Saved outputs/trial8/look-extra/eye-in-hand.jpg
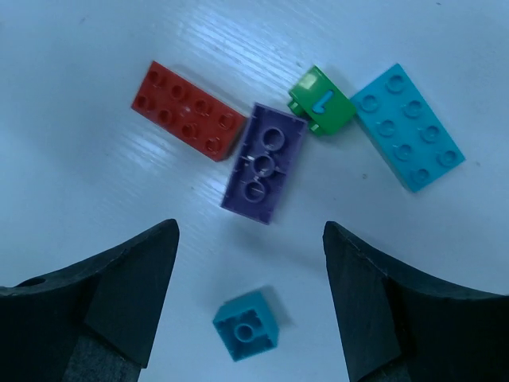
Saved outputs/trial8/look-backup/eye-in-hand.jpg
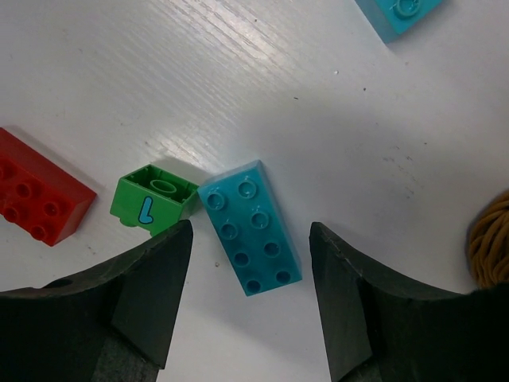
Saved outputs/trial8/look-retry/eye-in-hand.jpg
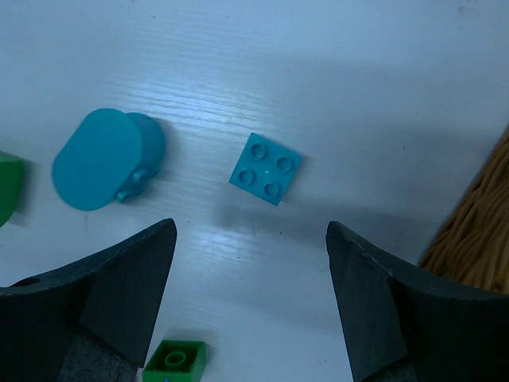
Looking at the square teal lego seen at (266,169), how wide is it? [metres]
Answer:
0.032
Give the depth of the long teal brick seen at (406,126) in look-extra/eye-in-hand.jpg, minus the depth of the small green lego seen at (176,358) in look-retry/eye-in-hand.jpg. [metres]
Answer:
-0.043
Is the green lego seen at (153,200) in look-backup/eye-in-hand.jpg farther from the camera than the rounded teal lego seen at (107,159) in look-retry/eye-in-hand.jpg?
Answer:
No
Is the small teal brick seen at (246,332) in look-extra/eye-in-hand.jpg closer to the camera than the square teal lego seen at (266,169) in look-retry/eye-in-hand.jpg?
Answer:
No
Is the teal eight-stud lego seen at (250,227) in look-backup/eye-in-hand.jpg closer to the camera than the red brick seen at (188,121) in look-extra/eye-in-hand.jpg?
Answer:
Yes
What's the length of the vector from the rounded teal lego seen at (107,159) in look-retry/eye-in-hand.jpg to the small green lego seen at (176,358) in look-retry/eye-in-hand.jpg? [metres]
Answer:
0.139
